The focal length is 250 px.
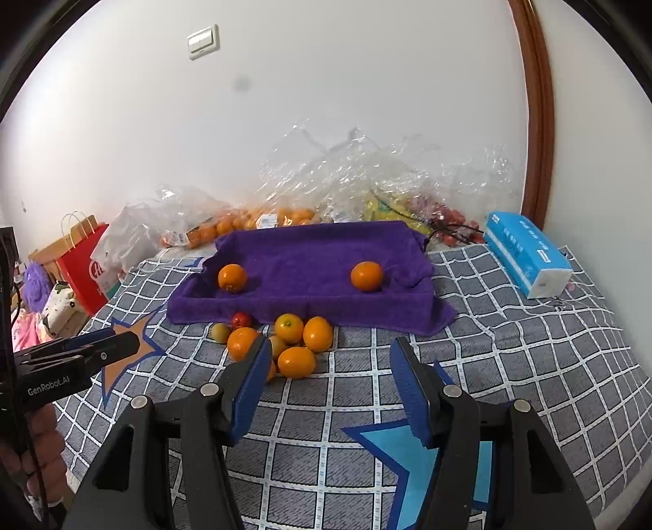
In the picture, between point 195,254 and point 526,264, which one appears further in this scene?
point 195,254

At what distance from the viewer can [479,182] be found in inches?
16.95

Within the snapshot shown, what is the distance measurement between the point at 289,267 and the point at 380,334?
0.194 m

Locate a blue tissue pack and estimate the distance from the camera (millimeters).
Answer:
[526, 253], 268 millimeters

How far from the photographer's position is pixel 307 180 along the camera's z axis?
1.633 ft

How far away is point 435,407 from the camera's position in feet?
0.222

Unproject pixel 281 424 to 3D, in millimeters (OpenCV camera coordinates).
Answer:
(-43, 128, 190)

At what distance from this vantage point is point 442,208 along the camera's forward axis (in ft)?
1.399

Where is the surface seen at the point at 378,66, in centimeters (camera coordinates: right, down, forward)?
(10.1, -44.5, 38.5)

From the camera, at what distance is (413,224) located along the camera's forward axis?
44.0 cm

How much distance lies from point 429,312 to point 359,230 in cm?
22.3

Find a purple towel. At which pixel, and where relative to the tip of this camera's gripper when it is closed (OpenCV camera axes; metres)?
[310,253], offset (-0.036, -0.078, 0.299)

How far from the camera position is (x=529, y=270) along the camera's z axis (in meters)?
0.261

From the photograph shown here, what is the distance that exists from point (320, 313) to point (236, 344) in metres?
0.099

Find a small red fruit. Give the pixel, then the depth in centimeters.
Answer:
(241,320), 28.3 centimeters

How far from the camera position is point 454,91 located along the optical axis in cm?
39.2

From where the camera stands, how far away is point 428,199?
0.421 m

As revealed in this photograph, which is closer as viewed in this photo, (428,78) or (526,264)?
(526,264)
